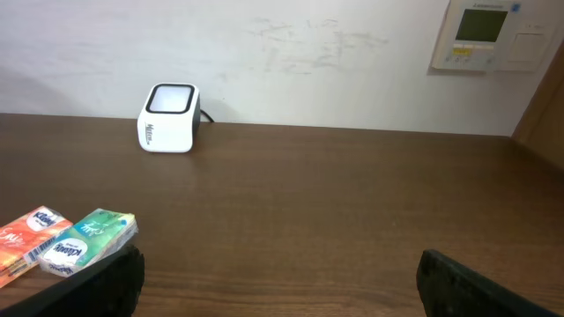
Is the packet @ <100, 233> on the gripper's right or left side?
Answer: Going by the photo, left.
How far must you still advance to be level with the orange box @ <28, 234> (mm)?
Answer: 150 millimetres from the fingertips.
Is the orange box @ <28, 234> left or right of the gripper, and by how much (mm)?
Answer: I'd say 250 millimetres left.
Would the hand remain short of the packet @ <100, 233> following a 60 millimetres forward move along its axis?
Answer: yes
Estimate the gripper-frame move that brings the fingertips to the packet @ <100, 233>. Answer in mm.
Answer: Go 182 millimetres left, 119 millimetres down and 156 millimetres forward.
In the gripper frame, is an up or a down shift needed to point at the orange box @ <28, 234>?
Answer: It's down.
